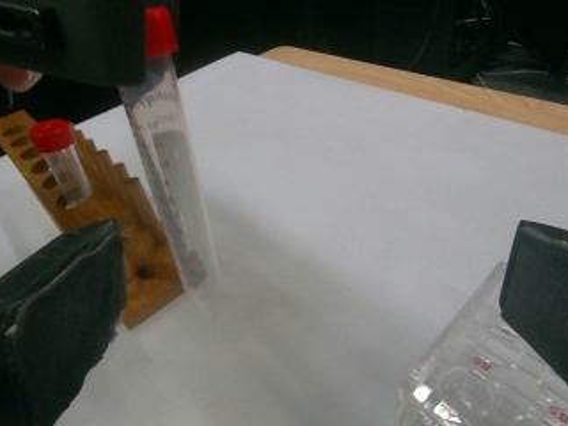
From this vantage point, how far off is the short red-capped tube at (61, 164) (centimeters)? Roughly 21.8 centimeters.
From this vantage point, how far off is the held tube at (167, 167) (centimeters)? Roughly 12.3 centimeters.
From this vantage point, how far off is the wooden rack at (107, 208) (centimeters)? Roughly 22.5 centimeters.
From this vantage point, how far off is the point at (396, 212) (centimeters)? Roughly 31.3 centimeters.
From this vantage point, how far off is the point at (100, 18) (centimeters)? Roughly 8.3 centimeters.
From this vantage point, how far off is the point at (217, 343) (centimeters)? Roughly 24.5 centimeters.
